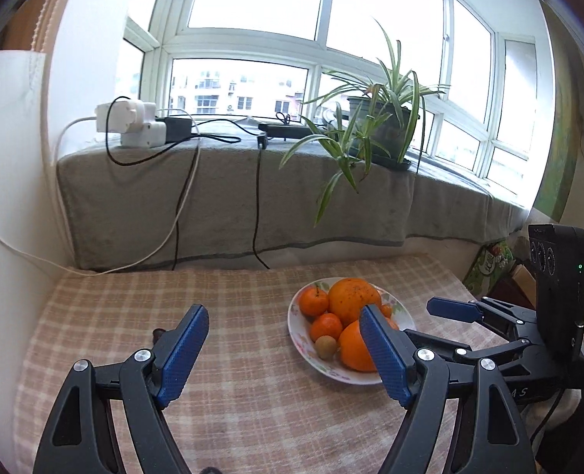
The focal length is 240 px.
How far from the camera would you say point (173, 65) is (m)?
0.758 m.
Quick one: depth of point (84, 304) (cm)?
24.5 cm.
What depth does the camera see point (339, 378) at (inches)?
8.2 in.
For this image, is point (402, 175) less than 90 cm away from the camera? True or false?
True.
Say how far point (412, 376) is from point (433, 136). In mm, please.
1675 mm.
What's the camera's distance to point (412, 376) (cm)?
6.4 cm.
